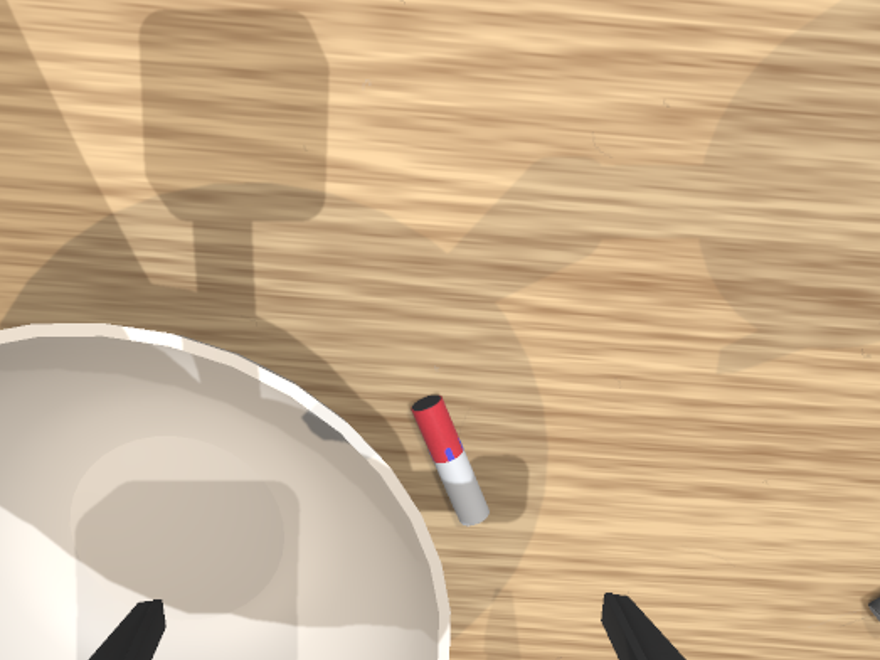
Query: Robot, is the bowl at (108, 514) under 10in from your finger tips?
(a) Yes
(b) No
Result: (a) Yes
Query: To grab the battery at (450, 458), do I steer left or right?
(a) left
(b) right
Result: (b) right
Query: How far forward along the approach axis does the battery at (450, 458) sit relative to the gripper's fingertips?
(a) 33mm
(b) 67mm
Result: (b) 67mm
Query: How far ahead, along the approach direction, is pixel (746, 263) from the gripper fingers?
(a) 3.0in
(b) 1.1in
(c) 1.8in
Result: (a) 3.0in
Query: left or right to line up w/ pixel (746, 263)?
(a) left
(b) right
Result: (b) right
